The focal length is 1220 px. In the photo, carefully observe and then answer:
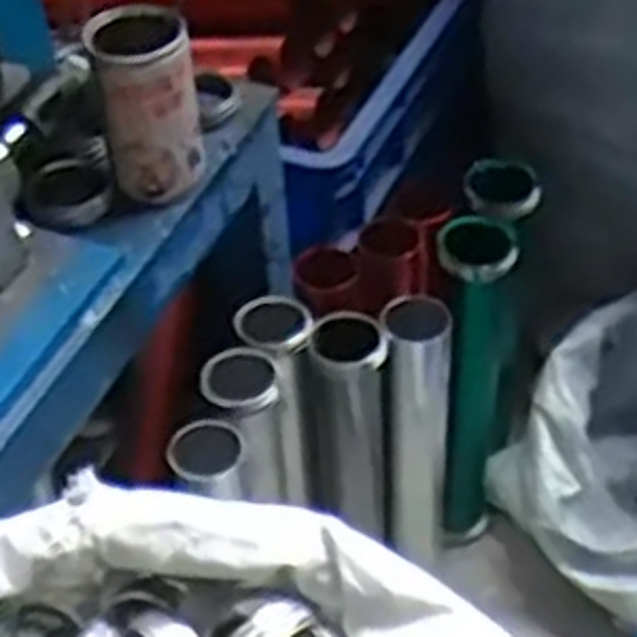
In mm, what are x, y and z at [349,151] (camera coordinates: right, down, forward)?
(25, -136, 1011)

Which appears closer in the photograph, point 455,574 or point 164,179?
point 164,179

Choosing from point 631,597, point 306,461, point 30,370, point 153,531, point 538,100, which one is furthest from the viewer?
point 538,100

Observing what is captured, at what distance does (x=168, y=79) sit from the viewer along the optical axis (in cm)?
76.2

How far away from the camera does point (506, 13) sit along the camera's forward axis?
47.65 inches

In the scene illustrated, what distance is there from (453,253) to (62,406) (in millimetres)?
393

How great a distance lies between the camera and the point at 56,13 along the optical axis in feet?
3.371

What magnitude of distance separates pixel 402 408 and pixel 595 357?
267 mm

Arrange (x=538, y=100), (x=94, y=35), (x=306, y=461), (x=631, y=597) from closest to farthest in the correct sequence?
(x=94, y=35)
(x=306, y=461)
(x=631, y=597)
(x=538, y=100)

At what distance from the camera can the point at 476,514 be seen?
3.769 feet

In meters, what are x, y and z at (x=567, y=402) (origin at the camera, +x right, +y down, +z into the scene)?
(0.229, 0.078, 1.135)

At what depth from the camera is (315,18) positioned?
1087 millimetres

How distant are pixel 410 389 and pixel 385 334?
0.220ft

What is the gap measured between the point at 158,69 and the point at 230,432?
263 mm

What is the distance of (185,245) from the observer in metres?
0.828

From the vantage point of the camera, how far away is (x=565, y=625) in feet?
3.742

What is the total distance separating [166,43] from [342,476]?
0.397m

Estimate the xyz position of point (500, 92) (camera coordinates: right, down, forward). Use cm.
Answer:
(18.5, -23.1, 127.1)

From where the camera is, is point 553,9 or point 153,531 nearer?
point 153,531

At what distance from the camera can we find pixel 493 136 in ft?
4.280

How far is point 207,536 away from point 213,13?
25.18 inches

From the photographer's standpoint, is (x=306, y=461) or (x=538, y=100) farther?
(x=538, y=100)

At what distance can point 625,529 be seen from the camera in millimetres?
1123
